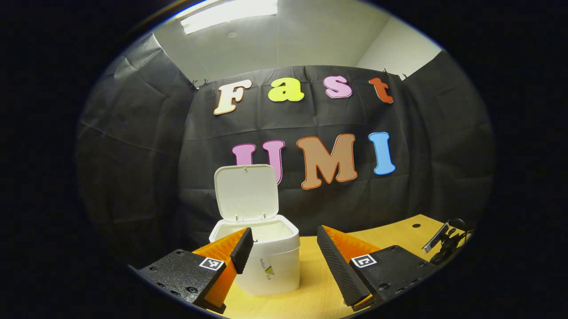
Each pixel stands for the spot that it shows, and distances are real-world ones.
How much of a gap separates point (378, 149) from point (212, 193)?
1.00 meters

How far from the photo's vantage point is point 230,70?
1.63m

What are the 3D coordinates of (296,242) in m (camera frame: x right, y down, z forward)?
(0.029, 0.212, 0.270)

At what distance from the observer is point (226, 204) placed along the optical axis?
384 millimetres

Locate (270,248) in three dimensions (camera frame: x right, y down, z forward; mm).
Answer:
(-29, 208, 240)

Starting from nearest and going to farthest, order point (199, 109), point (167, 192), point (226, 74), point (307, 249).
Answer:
point (307, 249), point (167, 192), point (199, 109), point (226, 74)

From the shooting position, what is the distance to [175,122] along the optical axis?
2.202ft

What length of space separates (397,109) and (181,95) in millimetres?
1461

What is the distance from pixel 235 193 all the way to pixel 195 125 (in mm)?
730

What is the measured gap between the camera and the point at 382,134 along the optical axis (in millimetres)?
651

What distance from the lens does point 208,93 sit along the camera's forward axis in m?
0.85

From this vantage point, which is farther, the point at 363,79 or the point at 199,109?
the point at 199,109

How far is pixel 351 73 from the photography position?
72.2 cm

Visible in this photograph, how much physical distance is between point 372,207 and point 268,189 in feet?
2.08

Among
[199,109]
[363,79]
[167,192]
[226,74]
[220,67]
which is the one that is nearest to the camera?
[167,192]

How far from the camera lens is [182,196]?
71.2 centimetres

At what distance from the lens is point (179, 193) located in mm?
713

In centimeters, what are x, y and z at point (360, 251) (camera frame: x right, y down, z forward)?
(6.0, 8.1, 7.5)

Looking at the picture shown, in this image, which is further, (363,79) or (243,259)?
(363,79)

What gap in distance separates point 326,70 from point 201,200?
1297 millimetres

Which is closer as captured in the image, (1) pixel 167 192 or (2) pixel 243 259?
(2) pixel 243 259

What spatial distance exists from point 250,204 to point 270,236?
150 millimetres

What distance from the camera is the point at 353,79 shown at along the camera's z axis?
0.71 metres
